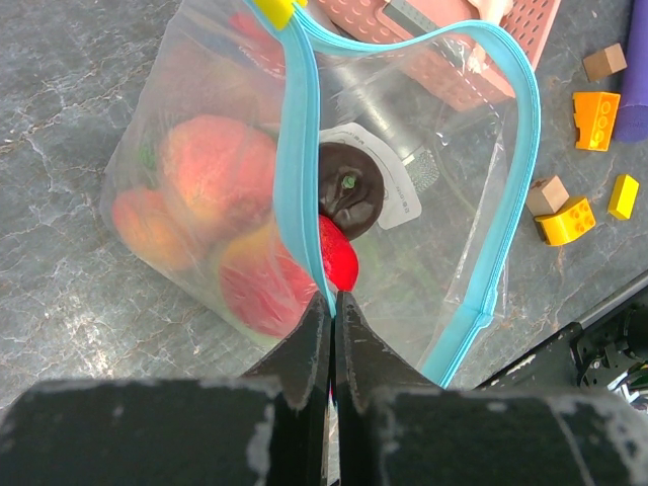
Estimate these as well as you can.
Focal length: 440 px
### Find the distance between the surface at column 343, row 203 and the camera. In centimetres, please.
26.0 centimetres.

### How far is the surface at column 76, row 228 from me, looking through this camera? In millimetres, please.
323 millimetres.

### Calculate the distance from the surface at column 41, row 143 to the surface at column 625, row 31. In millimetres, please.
669 millimetres.

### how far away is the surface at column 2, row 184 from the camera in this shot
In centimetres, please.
30.8 centimetres.

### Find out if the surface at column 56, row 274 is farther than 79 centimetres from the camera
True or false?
False.

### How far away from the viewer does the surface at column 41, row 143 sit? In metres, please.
0.317 metres.

